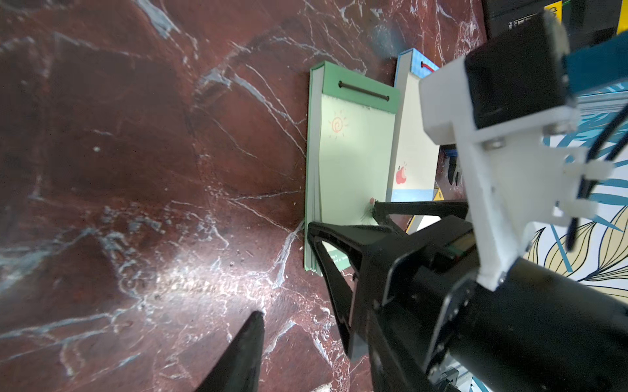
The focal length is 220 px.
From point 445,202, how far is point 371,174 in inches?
2.49

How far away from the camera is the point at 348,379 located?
249 mm

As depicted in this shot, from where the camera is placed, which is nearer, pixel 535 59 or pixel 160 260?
pixel 535 59

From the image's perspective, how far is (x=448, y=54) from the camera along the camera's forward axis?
0.286 m

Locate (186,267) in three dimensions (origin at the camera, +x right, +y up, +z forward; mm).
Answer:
(-73, -39, 128)

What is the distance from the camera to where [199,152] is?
0.404 feet

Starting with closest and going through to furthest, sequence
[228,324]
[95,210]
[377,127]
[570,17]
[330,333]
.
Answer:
[95,210] < [228,324] < [377,127] < [330,333] < [570,17]

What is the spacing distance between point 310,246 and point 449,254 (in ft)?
0.310

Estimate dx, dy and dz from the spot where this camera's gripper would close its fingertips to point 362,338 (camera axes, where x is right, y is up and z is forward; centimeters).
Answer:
(2.4, -1.4, 1.1)

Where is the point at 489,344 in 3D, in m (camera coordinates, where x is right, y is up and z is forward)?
(0.071, -0.056, 0.088)

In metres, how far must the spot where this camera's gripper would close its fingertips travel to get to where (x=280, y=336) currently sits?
0.104

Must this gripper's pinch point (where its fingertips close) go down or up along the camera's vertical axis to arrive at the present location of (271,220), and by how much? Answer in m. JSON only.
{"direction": "up", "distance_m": 0.034}

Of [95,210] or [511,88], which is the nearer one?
[511,88]

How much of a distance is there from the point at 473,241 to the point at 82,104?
18.5cm

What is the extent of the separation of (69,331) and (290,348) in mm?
142

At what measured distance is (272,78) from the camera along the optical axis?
143 mm

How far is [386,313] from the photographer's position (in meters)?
0.096

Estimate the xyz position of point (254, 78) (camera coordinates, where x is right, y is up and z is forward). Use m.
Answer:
(-0.036, 0.068, 0.137)

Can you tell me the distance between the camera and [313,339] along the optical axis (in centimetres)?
20.3

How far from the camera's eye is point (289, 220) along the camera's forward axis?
0.551 ft

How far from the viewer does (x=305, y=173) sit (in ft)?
0.562

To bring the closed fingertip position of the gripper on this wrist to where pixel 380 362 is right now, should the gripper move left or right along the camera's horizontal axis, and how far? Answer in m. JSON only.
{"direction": "right", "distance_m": 0.023}

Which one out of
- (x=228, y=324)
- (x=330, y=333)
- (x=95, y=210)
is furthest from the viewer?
(x=330, y=333)

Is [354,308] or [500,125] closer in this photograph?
[500,125]

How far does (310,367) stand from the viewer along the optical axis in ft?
0.676

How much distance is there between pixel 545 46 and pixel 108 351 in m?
0.215

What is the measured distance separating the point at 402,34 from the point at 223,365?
0.914 ft
